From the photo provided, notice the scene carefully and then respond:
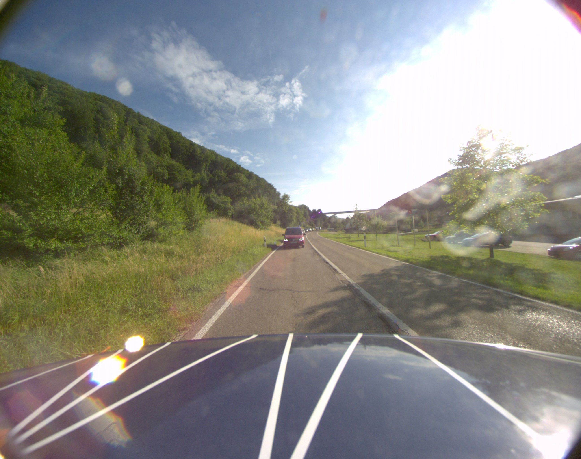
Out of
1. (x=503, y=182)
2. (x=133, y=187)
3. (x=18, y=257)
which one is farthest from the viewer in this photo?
(x=503, y=182)

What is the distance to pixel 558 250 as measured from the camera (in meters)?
14.0

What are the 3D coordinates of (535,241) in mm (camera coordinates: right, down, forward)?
(30381, 1183, 25397)

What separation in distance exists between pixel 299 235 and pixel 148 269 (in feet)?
40.8

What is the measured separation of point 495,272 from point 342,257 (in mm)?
6049

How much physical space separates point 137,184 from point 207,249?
414 cm

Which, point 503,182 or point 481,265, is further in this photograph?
point 503,182

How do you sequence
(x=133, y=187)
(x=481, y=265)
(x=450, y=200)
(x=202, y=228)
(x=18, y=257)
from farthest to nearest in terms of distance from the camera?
1. (x=202, y=228)
2. (x=450, y=200)
3. (x=481, y=265)
4. (x=133, y=187)
5. (x=18, y=257)

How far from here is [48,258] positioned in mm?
5870

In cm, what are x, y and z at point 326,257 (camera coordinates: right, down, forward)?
(193, 142, 1146)

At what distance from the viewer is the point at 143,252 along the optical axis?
28.1ft

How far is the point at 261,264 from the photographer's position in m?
10.1

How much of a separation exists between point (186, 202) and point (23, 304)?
1133 centimetres

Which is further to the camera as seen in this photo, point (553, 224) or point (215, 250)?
point (553, 224)

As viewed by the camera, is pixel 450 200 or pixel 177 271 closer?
pixel 177 271

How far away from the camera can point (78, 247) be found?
21.1 ft

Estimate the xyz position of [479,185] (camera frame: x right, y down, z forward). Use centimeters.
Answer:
(1058, -259, 1151)

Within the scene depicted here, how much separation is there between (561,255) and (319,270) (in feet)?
59.5

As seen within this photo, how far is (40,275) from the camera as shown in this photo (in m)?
5.43

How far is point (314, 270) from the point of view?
8043mm

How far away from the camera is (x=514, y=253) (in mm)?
16782

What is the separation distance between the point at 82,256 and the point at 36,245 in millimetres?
1222

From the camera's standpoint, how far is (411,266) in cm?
832
